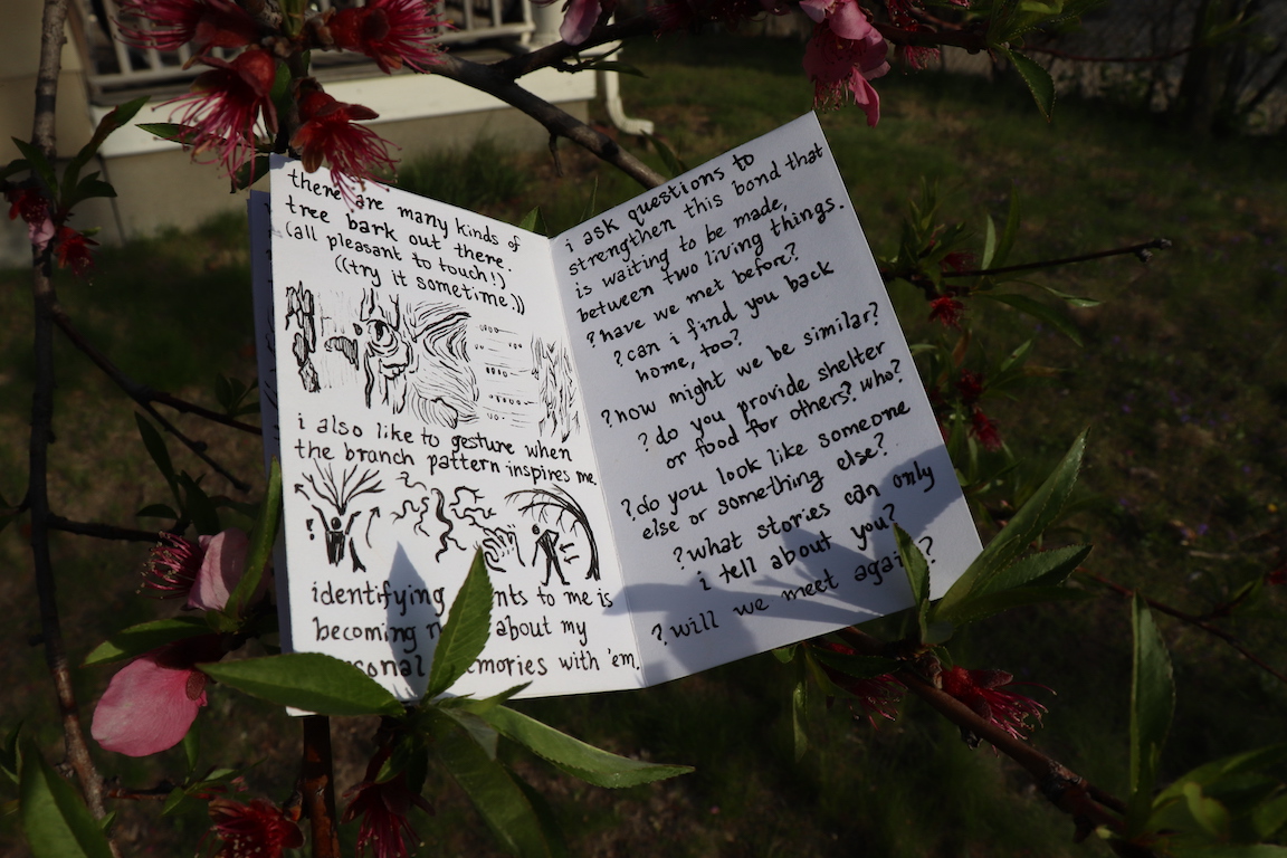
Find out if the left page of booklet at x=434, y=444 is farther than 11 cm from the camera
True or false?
true
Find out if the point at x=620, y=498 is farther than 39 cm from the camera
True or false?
false
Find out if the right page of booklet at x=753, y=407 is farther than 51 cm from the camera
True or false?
false
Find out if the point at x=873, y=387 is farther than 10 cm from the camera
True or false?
true
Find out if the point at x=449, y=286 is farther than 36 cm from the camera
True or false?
false
